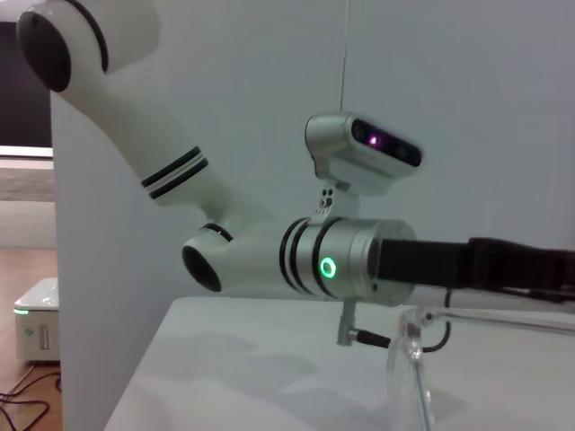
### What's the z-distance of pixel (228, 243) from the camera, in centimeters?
about 45.8 centimeters

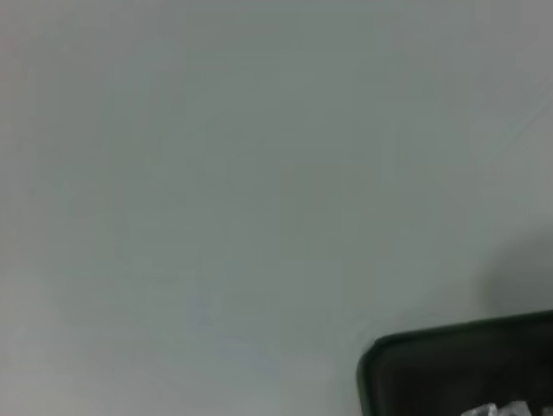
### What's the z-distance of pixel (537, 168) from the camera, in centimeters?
about 25.6 centimeters

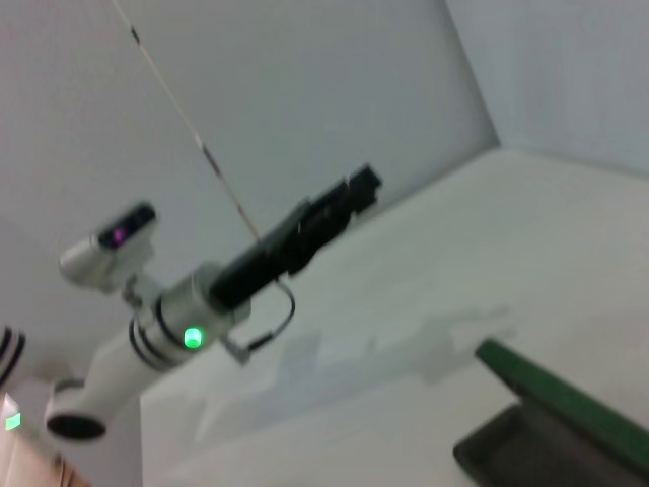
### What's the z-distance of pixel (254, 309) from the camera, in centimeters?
about 77.9 centimeters

